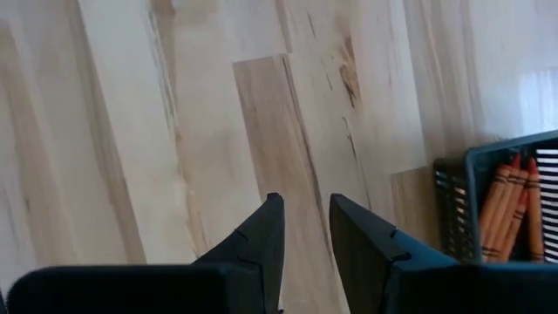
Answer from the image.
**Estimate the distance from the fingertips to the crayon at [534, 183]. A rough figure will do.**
About 9 in

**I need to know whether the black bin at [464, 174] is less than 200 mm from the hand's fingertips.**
Yes

